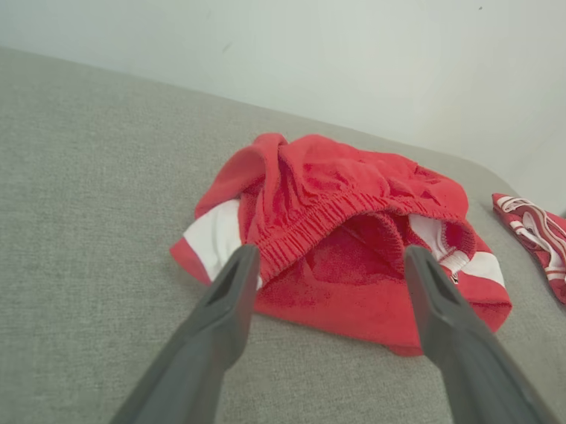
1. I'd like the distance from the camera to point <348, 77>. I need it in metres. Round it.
About 0.65 metres.
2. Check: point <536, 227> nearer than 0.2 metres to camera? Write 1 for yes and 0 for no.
0
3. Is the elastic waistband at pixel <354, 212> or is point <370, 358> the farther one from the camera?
Point <370, 358>.
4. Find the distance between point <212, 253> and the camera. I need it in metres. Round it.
About 0.18 metres.
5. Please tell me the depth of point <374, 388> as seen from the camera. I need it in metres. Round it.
About 0.20 metres.
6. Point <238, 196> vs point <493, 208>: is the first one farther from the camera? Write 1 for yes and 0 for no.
0
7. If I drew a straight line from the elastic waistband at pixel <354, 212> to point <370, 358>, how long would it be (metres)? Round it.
About 0.10 metres.
